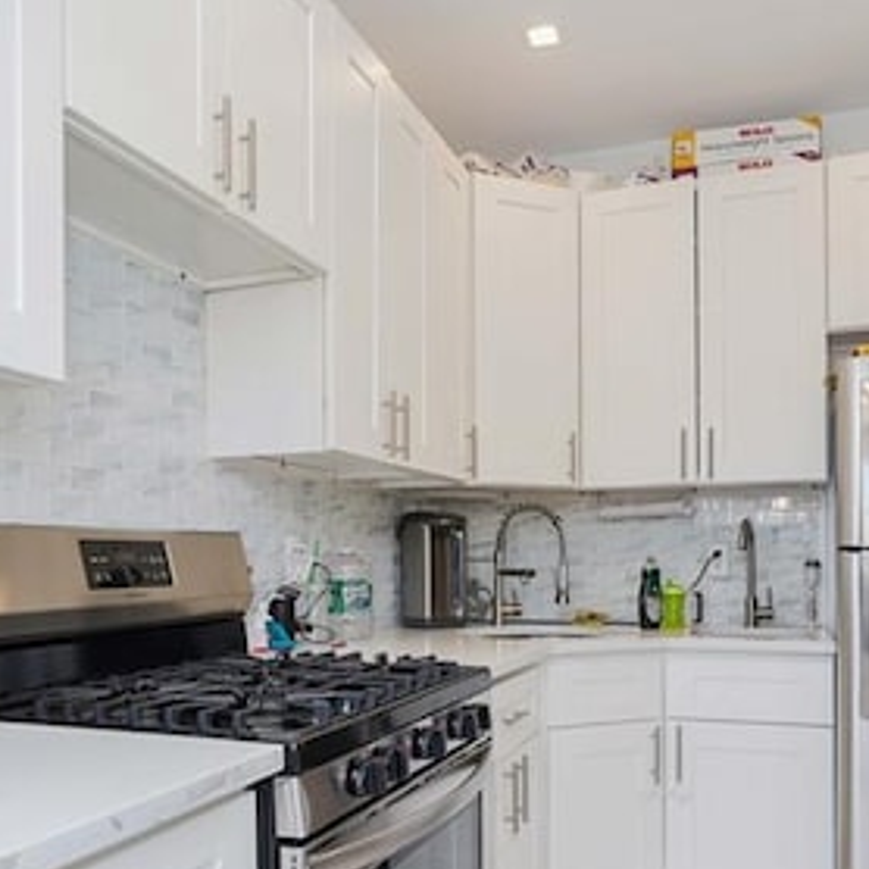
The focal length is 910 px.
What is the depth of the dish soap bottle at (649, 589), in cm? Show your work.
Opposite edges: (651, 557), (648, 630)
True size ≈ 25.5 cm
Size in pixels = √((651 − 648)² + (630 − 557)²) = 73 px
Depth = focal length × true size ÷ size in pixels = 910 × 25.5 ÷ 73 = 317.9 cm
